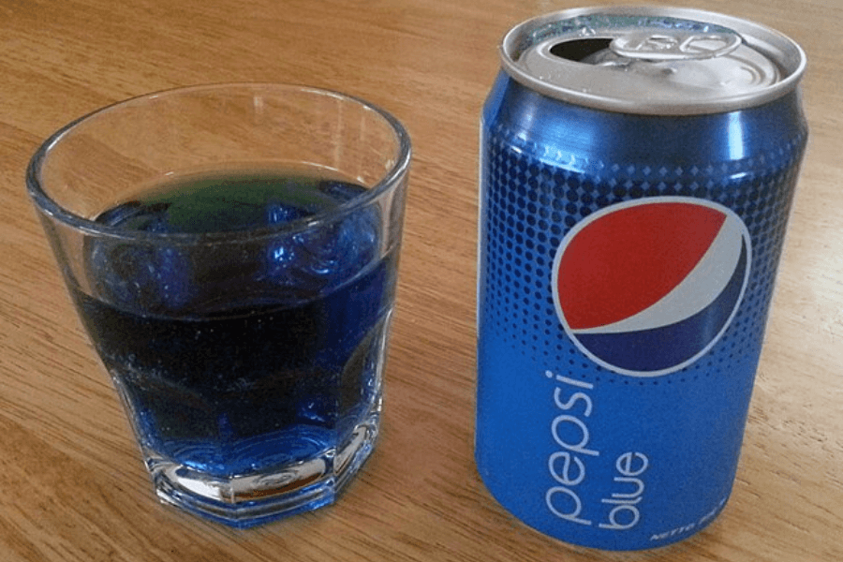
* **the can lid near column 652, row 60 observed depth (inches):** 12
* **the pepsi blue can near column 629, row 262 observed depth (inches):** 11
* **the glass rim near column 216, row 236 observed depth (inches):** 12
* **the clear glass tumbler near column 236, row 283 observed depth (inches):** 12
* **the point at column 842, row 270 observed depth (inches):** 16
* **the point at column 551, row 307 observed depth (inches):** 12
